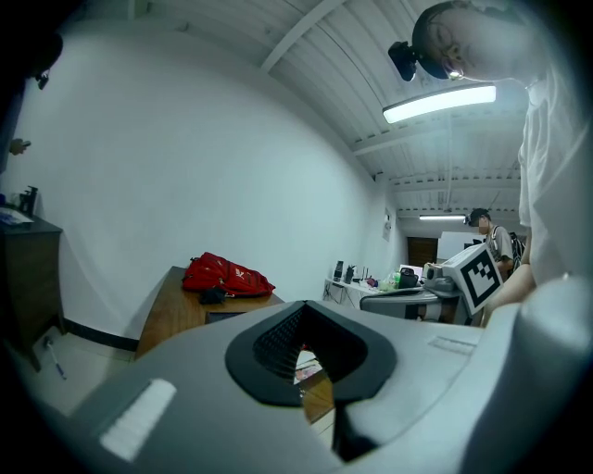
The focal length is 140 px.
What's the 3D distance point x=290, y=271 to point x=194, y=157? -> 4.0 ft
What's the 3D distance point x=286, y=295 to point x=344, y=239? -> 3.6 ft
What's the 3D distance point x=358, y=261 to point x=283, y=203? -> 5.4 ft
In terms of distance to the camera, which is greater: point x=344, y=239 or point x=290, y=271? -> Point x=344, y=239
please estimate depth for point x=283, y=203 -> 4.0 ft
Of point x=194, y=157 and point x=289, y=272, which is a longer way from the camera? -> Point x=289, y=272
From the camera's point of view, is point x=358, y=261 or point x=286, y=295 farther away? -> Point x=358, y=261
